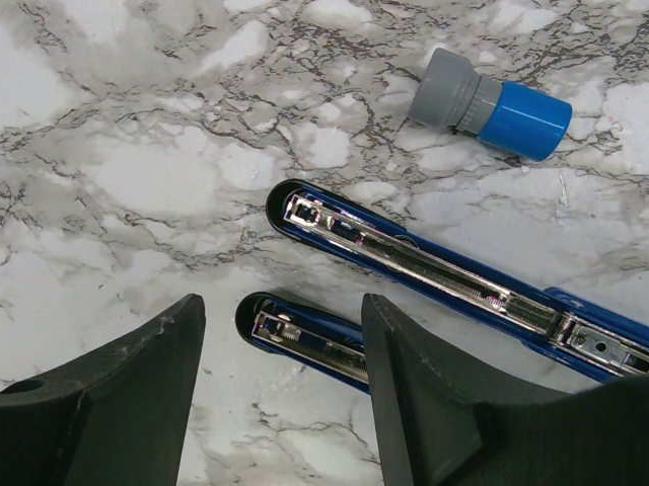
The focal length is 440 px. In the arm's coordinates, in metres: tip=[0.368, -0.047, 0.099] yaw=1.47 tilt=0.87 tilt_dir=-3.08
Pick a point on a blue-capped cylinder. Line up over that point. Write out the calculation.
Blue-capped cylinder: pixel (518, 118)
Where the gripper would land: (321, 281)
Gap right in the picture ≈ 0.089 m
Gap up in the picture ≈ 0.073 m
Picture right, in the arm's axes = (cos(yaw), sin(yaw)) = (cos(1.47), sin(1.47)) = (0.101, 0.995)
Picture up, in the arm's axes = (-sin(yaw), cos(yaw)) = (-0.995, 0.101)
Move = gap right × picture right + gap up × picture up = 0.089 × (0.101, 0.995) + 0.073 × (-0.995, 0.101) = (-0.064, 0.096) m
Goal = tip + move = (0.368, -0.047) + (-0.064, 0.096) = (0.304, 0.049) m
Length of the move = √((-0.064)² + 0.096²) = 0.115 m
Lined up to begin with (within 0.02 m)? 0.115 ≥ 0.02, so no
